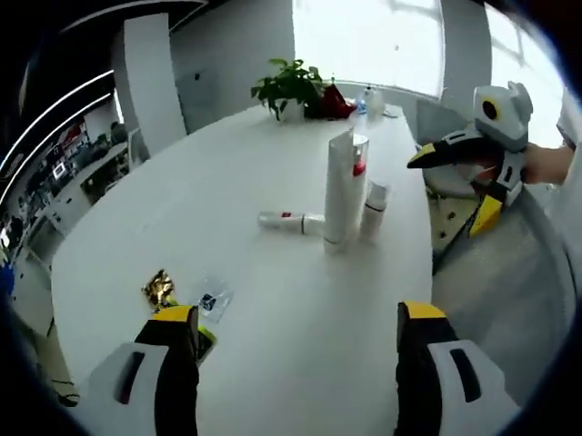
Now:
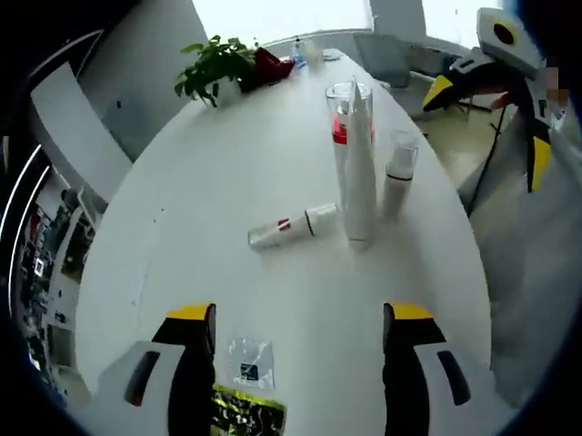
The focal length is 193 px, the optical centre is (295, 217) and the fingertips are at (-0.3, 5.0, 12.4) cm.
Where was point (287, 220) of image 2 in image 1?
[289, 214]
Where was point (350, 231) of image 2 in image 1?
[326, 231]
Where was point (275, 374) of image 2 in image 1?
[225, 312]
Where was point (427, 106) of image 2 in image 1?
[410, 164]
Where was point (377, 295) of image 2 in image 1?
[333, 291]
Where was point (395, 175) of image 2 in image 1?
[369, 205]
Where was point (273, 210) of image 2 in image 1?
[284, 204]
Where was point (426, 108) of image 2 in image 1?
[410, 165]
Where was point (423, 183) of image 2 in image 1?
[406, 229]
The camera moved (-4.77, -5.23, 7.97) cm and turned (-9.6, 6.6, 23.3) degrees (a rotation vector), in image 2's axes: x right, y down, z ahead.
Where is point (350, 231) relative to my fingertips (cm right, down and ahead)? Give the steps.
Same point in image 1: (326, 231)
Lens distortion: small
Without the rotation = (326, 231) rotated by (9.6, -6.6, -23.3) degrees = (301, 191)
Shift in x = 301 - 350 = -49 px
Pixels from centre = 301 - 295 = 6 px
Depth = (focal length * move right - pixels from centre * move ahead) / shift = (193 * (-4.77) - 6 * 7.97) / (-49) = (-920.61 - 47.82) / (-49) = -968.43 / (-49) = 19.8 cm
Right of the camera ≈ 5.9 cm
Down from the camera ≈ 1.4 cm
Offset = (right, down, depth) - fingertips = (5.9, 1.4, 19.8) - (-0.3, 5.0, 12.4) = (6.2, -3.6, 7.4) cm
Would the fingertips close on that exact spot? no
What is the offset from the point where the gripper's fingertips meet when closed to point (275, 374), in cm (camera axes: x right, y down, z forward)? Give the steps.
Same point in image 1: (225, 312)
Lens distortion: too large to triangulate
Estimated depth ≈ 16.5 cm
Right of the camera ≈ -2.2 cm
Down from the camera ≈ 18.0 cm
Offset = (right, down, depth) - fingertips = (-2.2, 18.0, 16.5) - (-0.3, 5.0, 12.4) = (-1.9, 13.0, 4.1) cm
Would the fingertips close on that exact spot? no
